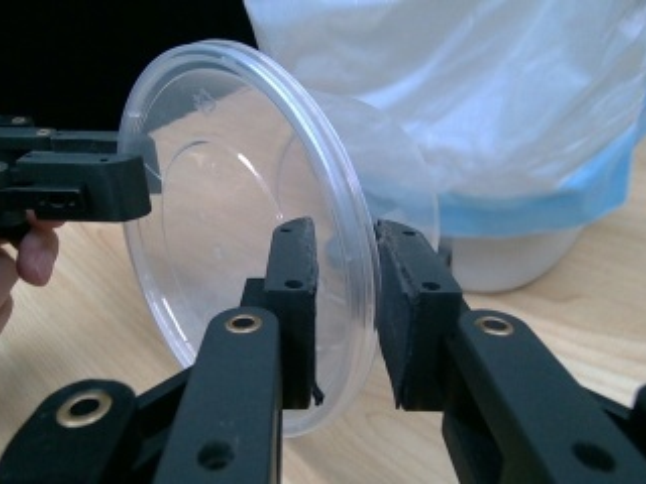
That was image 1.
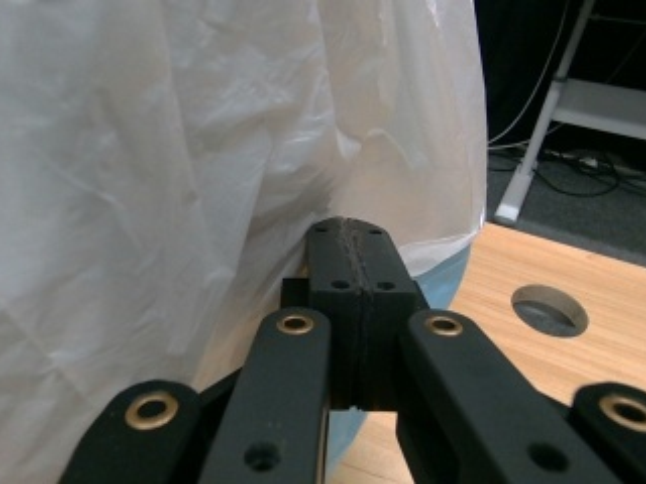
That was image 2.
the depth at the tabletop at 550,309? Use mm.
315 mm
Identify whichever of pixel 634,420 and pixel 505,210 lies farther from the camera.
Pixel 505,210
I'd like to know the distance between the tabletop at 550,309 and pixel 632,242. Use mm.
1361 mm
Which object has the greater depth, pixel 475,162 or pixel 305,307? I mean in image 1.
Pixel 475,162
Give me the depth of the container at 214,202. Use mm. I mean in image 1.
164 mm
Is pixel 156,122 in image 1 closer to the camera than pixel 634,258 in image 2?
Yes
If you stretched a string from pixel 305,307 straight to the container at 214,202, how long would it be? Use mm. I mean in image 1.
99 mm
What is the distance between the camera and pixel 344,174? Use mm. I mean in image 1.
95 mm
